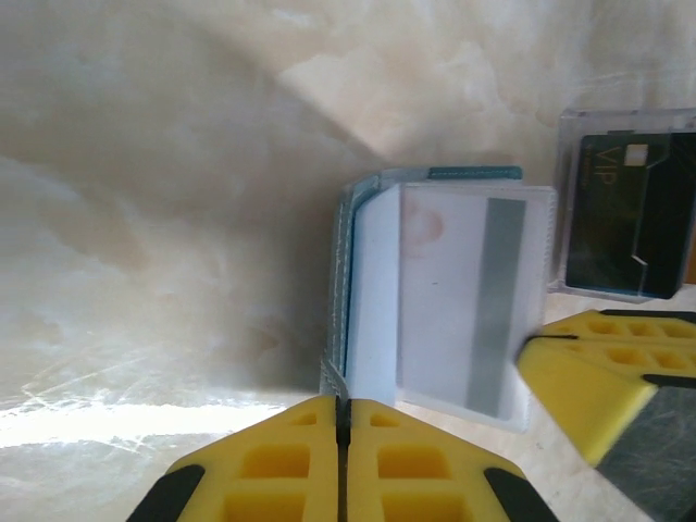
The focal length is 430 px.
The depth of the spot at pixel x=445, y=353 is 0.170 m.
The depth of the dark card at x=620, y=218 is 0.231 m.
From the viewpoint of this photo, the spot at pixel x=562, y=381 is 0.141 m away.
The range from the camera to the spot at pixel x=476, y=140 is 0.197 m.
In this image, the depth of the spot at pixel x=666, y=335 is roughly 0.151 m.
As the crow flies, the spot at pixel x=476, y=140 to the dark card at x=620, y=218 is 0.101 m.
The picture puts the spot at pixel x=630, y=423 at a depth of 0.127 m.
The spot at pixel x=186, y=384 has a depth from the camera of 0.142 m.
